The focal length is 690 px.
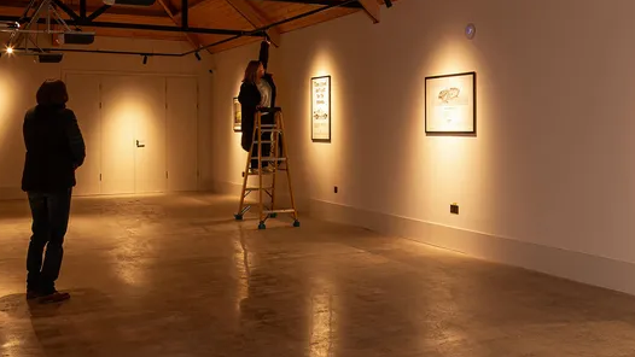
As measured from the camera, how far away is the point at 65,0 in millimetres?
13436

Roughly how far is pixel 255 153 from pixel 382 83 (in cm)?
265

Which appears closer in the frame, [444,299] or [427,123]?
[444,299]

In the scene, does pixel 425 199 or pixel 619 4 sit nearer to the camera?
pixel 619 4

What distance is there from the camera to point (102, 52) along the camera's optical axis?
14083 mm

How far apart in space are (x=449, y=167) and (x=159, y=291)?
3.40 m

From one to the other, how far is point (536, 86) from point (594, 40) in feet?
2.61

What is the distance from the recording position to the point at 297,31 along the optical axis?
36.2ft

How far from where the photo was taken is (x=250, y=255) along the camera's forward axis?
296 inches

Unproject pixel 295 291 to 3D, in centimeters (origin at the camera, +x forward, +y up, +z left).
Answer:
(584, -94, 18)

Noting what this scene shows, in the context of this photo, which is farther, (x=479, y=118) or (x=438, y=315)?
(x=479, y=118)

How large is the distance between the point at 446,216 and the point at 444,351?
11.9 ft

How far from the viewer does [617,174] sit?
18.1 ft

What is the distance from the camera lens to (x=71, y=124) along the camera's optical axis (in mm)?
5649

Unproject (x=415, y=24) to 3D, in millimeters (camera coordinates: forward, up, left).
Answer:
(8054, 1836, -1174)

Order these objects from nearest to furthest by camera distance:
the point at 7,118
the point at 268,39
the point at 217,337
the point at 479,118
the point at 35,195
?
the point at 217,337 < the point at 35,195 < the point at 479,118 < the point at 268,39 < the point at 7,118

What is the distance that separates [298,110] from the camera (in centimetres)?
1106

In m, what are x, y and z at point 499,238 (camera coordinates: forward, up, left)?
(6.87, -0.60, -1.84)

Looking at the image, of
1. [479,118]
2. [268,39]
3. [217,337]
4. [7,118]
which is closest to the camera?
[217,337]

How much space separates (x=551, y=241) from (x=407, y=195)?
2458 millimetres

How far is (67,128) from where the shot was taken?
5610 mm

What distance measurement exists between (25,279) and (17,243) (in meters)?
2.17

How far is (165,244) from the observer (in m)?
8.35
